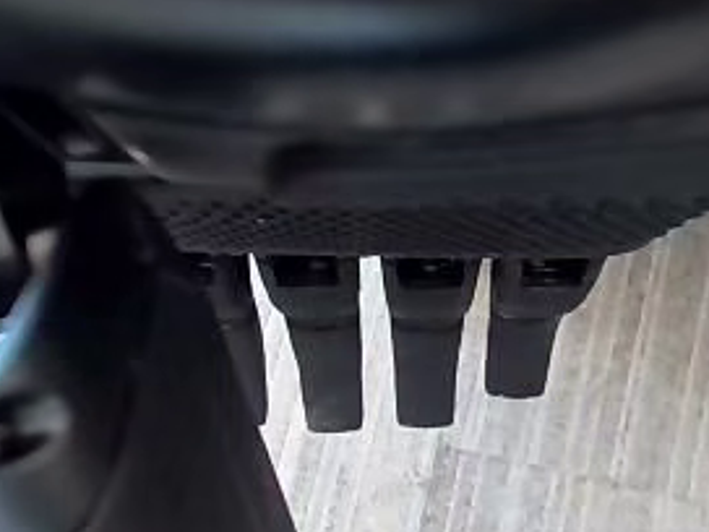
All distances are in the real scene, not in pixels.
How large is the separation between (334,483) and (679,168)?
545 millimetres

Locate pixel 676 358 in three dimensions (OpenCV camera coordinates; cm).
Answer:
(23.8, 6.9, 56.1)

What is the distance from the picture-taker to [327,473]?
580 millimetres

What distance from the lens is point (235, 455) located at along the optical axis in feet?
0.212

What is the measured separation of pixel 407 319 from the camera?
14.2 centimetres

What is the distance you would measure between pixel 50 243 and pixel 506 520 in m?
0.543

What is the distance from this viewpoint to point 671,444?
54.4 cm

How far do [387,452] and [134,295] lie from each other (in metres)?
0.538

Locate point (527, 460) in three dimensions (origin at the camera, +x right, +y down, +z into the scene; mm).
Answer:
(127, 143, 555)

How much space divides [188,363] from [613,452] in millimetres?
543

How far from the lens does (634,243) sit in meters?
0.091

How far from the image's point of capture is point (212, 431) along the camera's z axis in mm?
61

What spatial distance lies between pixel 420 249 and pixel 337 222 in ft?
0.044

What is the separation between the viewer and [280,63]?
0.049m

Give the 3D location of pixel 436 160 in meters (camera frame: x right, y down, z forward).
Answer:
(0.006, -0.008, 0.060)

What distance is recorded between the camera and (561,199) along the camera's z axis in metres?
0.073

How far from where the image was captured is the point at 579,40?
0.160ft

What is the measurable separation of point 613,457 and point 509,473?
0.077m
